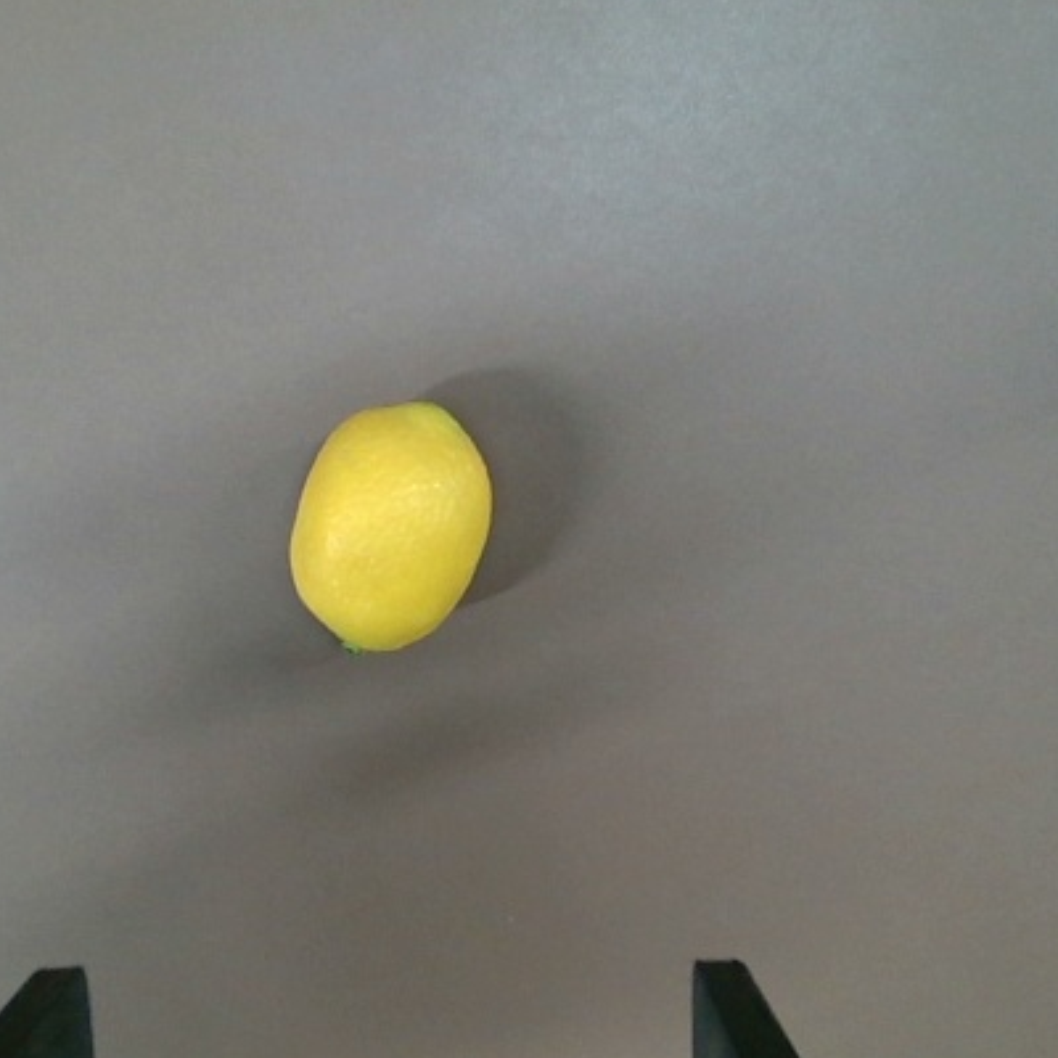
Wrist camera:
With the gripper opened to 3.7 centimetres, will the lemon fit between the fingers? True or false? false
